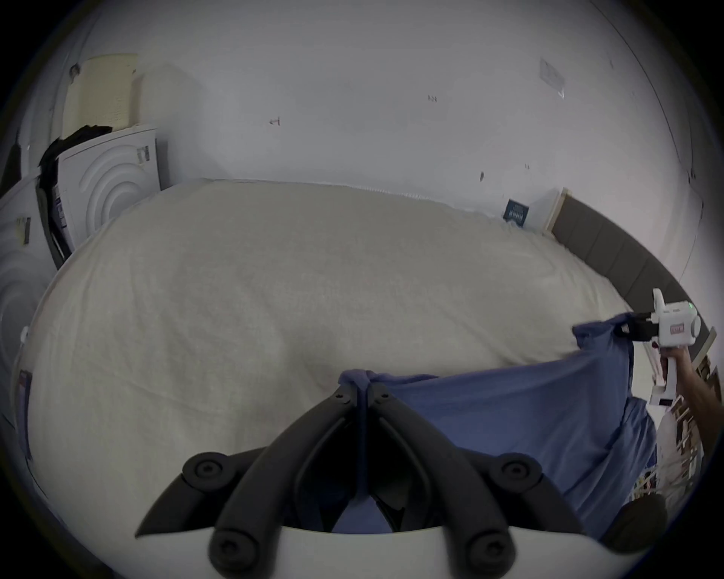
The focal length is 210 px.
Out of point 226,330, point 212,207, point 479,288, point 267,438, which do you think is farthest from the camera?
point 212,207

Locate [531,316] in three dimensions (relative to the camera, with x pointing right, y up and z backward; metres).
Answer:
(0.300, -0.047, -0.304)

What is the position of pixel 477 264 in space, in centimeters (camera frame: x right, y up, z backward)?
(24.0, 5.4, -40.7)

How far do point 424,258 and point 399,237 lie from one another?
0.271 feet

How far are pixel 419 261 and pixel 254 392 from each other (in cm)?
32.1

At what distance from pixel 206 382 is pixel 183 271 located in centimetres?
19.9

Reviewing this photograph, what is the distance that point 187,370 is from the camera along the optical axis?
15.2 centimetres

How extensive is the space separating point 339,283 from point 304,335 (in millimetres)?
96

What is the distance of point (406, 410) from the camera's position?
0.078m

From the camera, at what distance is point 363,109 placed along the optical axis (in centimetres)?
68.3

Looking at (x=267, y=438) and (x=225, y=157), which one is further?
(x=225, y=157)

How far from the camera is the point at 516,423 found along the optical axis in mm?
153

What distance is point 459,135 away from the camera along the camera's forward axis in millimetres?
748

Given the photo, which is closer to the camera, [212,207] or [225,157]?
[212,207]

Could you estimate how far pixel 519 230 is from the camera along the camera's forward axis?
82.5 cm

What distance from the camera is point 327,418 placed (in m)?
0.073

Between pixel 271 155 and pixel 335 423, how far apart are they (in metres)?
1.035

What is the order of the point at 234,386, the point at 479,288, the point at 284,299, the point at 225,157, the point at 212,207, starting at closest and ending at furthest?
the point at 234,386 < the point at 284,299 < the point at 479,288 < the point at 212,207 < the point at 225,157

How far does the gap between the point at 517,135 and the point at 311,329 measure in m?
1.280

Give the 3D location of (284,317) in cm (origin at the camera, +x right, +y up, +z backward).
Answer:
(-8.6, -3.0, -22.7)

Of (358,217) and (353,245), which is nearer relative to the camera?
(353,245)

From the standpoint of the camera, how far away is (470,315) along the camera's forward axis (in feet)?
0.920

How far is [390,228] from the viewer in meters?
0.467
